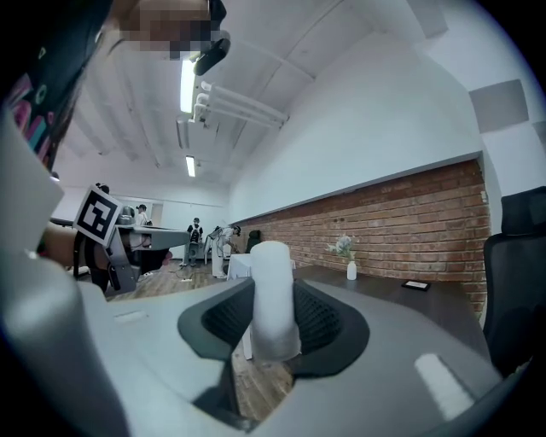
Please compute the straight-line distance between pixel (x=208, y=204) and the white cylinder @ (x=274, y=294). Use meters. 4.85 m.
Please compute the straight-line distance between pixel (x=188, y=159) and pixel (x=206, y=266). Use meters. 3.06 m.
Please compute the straight-line distance between pixel (x=310, y=149) and pixel (x=219, y=243). Use meters. 2.40 m.
Please compute the straight-line distance between pixel (x=263, y=101) and pixel (x=311, y=226). Use meters. 2.05 m.
From the camera, how far is the white cylinder @ (x=274, y=294)? Use meters. 0.10 m.
Taking pixel (x=263, y=101) as the reference, how far behind it is pixel (x=206, y=266) in depth? Use meters. 1.80 m.
